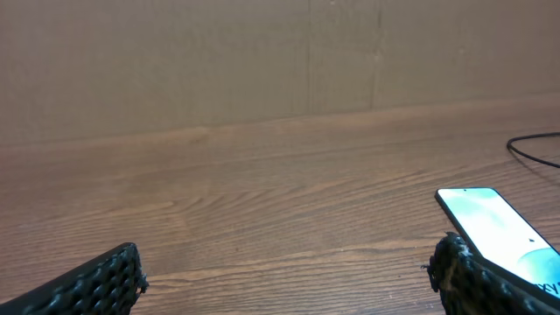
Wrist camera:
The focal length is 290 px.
Question: I'm trying to figure out if the surface at (52, 296) or the surface at (141, 226) is closer to the camera. Which? Answer in a sentence.
Answer: The surface at (52, 296) is the nearer one.

Question: How far does the surface at (245, 282) lie from the point of view of this shot (centimetres)? Tell me briefly.
Answer: Roughly 27.7 centimeters from the viewpoint.

Question: How far is the surface at (150, 46) from me, looking through this camera (centimetres)? Answer in a sentence.
Answer: Its depth is about 53.1 centimeters.

Question: Any idea how far the surface at (141, 226) is from the surface at (150, 46) (centimetres)? Tell me briefly.
Answer: ~35.2 centimeters

Question: The surface at (100, 264) vs the surface at (523, 194): is the first one farther from the camera? Return a boolean.
Answer: False

Question: How much distance lies between the surface at (523, 194) and the surface at (265, 16), point to point (centimetres)? Tell me briefly.
Answer: Best guess: 49.7 centimeters.

Question: Length of the straight line joining the surface at (245, 282) and the surface at (100, 264) (centimetres)? Tell me briefly.
Answer: Approximately 21.9 centimeters.

